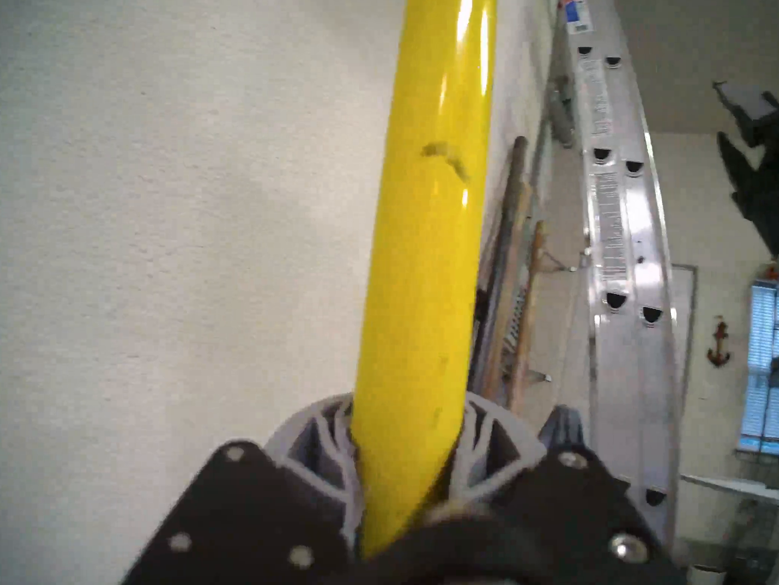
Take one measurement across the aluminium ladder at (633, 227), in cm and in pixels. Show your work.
Physical span: about 15.1 cm
Edges: (584, 232), (664, 224)
Apparent span = sqrt((664 - 584)^2 + (232 - 224)^2) = 80 px
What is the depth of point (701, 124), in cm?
253.3
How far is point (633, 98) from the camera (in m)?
0.737
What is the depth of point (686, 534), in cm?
200.4
